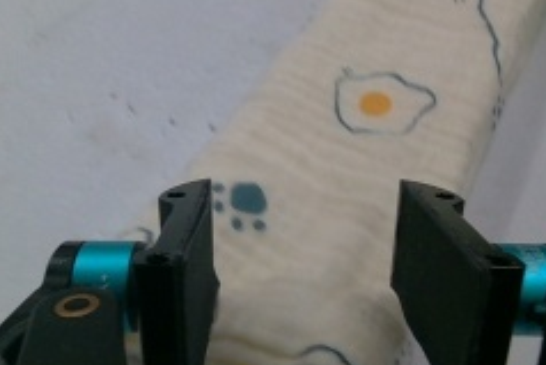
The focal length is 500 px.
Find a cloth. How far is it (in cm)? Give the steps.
Pixel: (372, 111)
Opposite edges: (255, 93), (469, 186)
Apparent size = sqrt((469 - 255)^2 + (186 - 93)^2) = 233 px
Actual size: about 7.2 cm
Distance from the camera = focal length * actual size / apparent size = 500 * 7.2 / 233 = 15.5 cm
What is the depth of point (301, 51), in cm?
17.2
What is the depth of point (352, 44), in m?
0.173
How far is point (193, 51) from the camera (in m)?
0.199
